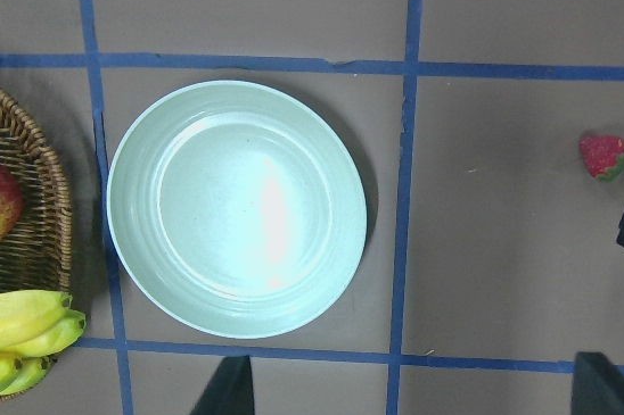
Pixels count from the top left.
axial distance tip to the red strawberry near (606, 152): 22.9 cm
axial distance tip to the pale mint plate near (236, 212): 25.9 cm
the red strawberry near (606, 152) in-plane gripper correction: Right by 14.5 cm; up by 5.1 cm
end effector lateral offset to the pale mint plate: Left by 12.5 cm
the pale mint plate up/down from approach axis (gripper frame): Up by 0.4 cm
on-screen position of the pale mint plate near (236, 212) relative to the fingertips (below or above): Above
